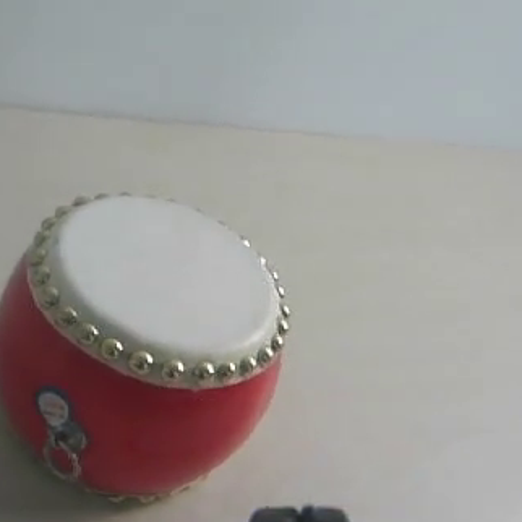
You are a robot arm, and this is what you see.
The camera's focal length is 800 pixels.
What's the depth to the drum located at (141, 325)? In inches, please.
Approx. 13.2 inches.
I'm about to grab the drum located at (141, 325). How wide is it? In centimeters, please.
Approx. 12.9 centimeters.
